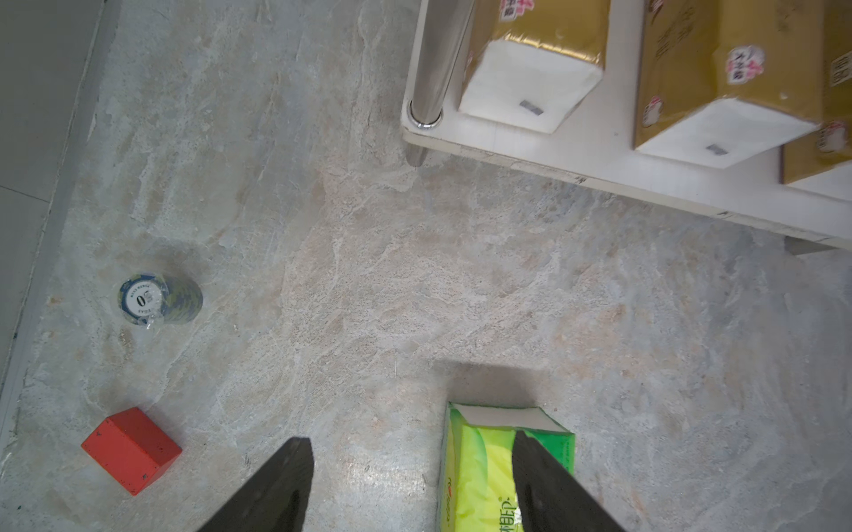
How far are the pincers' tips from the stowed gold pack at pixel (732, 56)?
roughly 30.2 cm
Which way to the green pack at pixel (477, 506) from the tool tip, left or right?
I'm going with right.
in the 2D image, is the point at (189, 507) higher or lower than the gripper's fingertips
The point at (189, 507) is lower in the 2D image.
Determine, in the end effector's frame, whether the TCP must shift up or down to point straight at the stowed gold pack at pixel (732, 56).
Shift up.
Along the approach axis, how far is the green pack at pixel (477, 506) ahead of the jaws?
About 6.6 cm, forward only.
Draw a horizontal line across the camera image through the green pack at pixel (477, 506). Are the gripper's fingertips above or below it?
In the camera image, the gripper's fingertips are above the green pack at pixel (477, 506).
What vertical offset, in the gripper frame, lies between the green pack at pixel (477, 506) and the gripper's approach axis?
It's 15.8 cm down.
